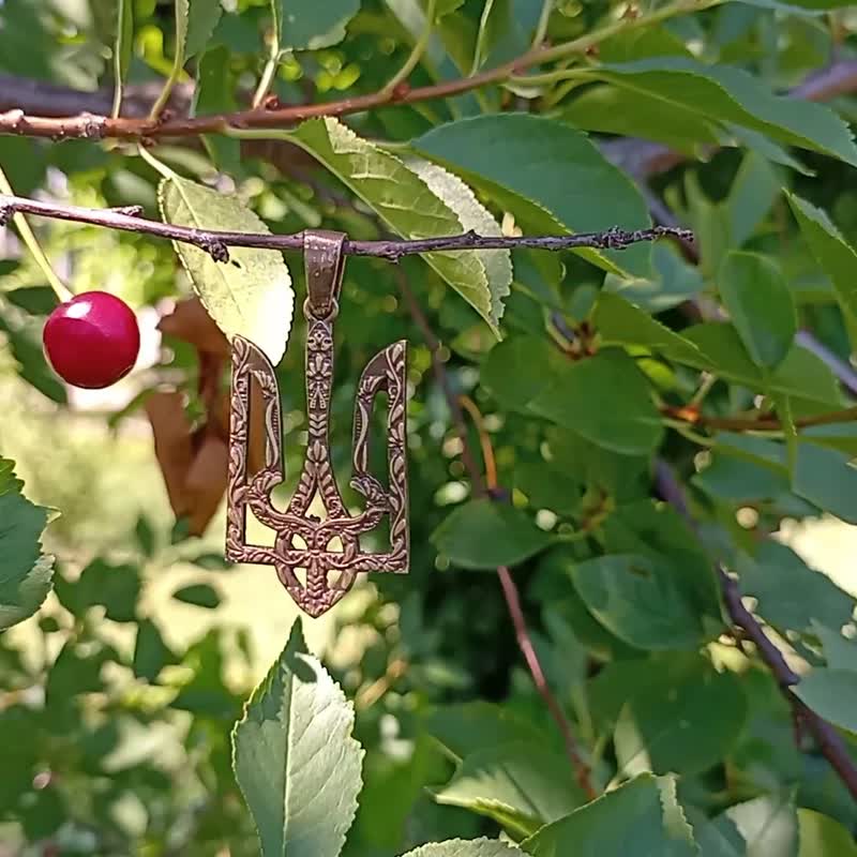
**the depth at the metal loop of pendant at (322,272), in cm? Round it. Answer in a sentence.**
The depth of the metal loop of pendant at (322,272) is 25 centimetres.

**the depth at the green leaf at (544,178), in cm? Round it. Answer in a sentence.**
The depth of the green leaf at (544,178) is 29 centimetres.

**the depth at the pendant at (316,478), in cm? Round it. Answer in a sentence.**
The depth of the pendant at (316,478) is 27 centimetres.

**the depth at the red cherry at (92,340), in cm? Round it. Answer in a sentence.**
The depth of the red cherry at (92,340) is 27 centimetres.

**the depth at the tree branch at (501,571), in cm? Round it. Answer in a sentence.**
The depth of the tree branch at (501,571) is 40 centimetres.

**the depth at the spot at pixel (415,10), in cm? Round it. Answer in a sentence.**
The depth of the spot at pixel (415,10) is 35 centimetres.

